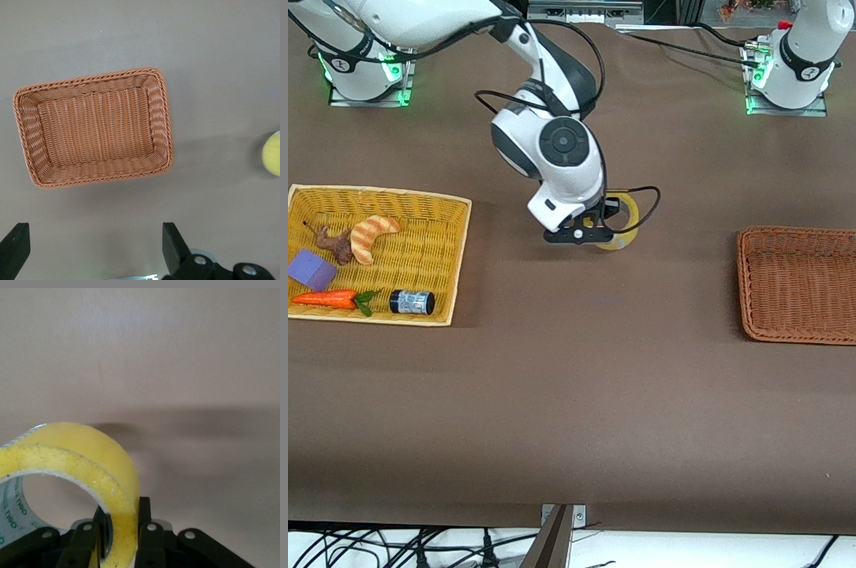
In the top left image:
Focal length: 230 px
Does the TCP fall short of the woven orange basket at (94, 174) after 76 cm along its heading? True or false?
false
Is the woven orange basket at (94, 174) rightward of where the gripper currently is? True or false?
false
